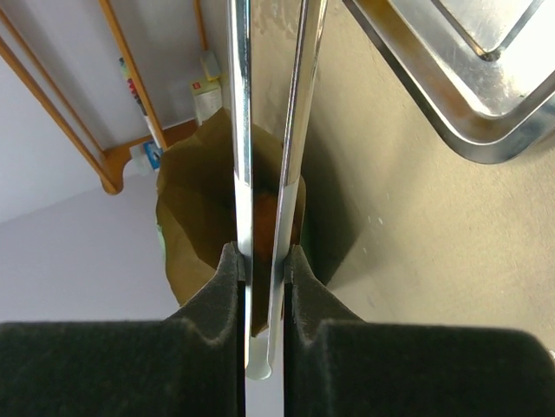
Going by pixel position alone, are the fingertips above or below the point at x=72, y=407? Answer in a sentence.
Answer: In the photo, the fingertips are above the point at x=72, y=407.
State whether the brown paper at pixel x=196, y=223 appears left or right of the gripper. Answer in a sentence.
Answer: To line up with the brown paper at pixel x=196, y=223, the gripper must shift left.
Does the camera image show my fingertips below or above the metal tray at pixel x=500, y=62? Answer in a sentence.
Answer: The fingertips appear below the metal tray at pixel x=500, y=62 in the camera image.
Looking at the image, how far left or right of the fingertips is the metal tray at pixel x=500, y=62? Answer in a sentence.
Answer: The left/right displacement of the metal tray at pixel x=500, y=62 relative to the tool tip is 10.3 centimetres right.
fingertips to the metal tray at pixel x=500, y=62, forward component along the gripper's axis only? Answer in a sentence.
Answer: Moving straight along its axis, the tool tip reaches the level of the metal tray at pixel x=500, y=62 after 7.3 centimetres.
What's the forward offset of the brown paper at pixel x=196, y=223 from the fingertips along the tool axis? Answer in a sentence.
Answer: The approach depth from the fingertips to the brown paper at pixel x=196, y=223 is about 15.6 centimetres.
